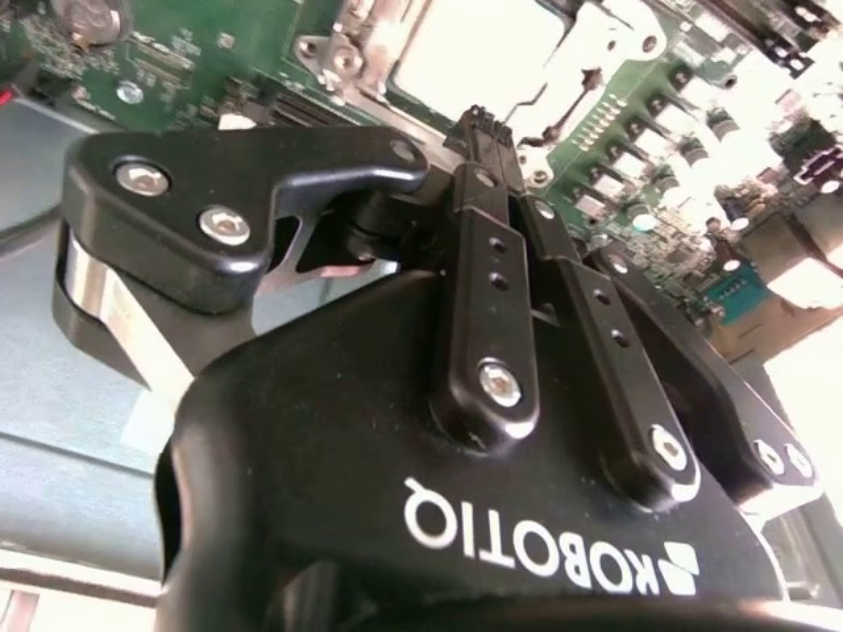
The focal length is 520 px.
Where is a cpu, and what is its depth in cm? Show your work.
Location: (474, 45)
Opposite edges: (420, 24), (542, 84)
Apparent size = sqrt((542 - 420)^2 + (84 - 24)^2) = 136 px
Real size: about 4.2 cm
Distance from the camera = focal length * real size / apparent size = 520 * 4.2 / 136 = 16.1 cm
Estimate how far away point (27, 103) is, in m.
0.16
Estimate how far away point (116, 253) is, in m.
0.08
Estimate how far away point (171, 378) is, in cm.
7.9
